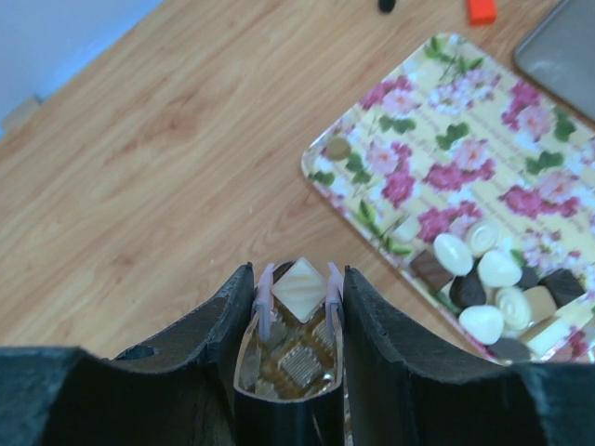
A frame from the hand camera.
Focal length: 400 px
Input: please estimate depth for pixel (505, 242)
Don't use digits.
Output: thirty-six centimetres
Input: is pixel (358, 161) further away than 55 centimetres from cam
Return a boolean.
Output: false
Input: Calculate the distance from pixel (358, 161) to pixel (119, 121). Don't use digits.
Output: twenty-eight centimetres
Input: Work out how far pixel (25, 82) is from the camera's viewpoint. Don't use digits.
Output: forty-nine centimetres
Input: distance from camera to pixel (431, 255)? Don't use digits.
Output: thirty-five centimetres
